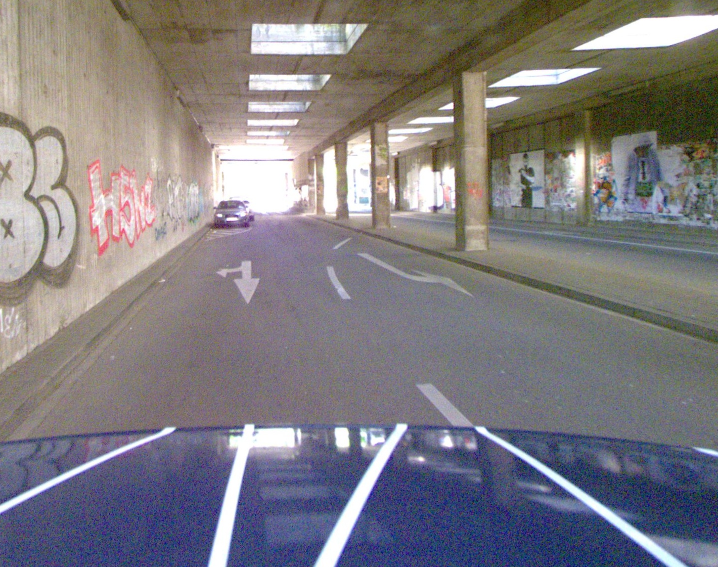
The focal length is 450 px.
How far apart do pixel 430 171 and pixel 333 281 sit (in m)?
26.1

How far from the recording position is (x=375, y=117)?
1682 centimetres

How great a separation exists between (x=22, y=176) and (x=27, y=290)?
111cm

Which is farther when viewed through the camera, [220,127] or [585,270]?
[220,127]

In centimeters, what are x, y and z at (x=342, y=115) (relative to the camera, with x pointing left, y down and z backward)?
(72, -682, -1792)

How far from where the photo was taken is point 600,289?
7930mm

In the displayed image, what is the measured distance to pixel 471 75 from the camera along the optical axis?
33.2 feet

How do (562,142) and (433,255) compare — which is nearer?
(433,255)

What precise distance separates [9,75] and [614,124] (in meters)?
19.6

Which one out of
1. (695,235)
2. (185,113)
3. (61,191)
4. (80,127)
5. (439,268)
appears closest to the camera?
(61,191)

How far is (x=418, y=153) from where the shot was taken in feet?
117

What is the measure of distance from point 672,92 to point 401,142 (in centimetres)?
1678

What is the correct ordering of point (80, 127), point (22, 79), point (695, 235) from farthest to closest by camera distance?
point (695, 235) → point (80, 127) → point (22, 79)

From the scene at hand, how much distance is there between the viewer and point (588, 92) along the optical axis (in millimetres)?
17081

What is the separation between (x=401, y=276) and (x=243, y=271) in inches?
132

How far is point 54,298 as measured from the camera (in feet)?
14.5

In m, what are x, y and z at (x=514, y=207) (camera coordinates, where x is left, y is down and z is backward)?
(-7.36, -3.93, -24.72)

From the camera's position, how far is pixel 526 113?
68.9ft

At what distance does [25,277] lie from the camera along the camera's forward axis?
3694 mm

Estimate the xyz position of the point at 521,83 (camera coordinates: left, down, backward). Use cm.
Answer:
(-506, -650, -1531)

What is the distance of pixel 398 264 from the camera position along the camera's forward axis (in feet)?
35.7

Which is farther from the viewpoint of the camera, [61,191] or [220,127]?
[220,127]

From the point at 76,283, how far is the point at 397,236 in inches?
471
